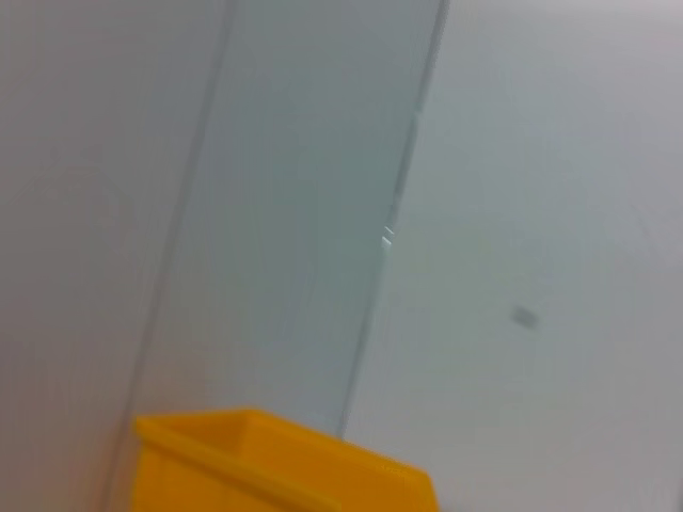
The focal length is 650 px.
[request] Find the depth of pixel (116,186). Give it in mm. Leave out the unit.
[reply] 464
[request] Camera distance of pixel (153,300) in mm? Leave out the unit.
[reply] 516
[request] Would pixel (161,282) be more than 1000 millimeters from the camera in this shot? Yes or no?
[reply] no
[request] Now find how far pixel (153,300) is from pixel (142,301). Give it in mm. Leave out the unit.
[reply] 12
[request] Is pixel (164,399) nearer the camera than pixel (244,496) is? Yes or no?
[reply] no
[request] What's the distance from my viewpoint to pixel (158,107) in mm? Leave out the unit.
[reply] 485
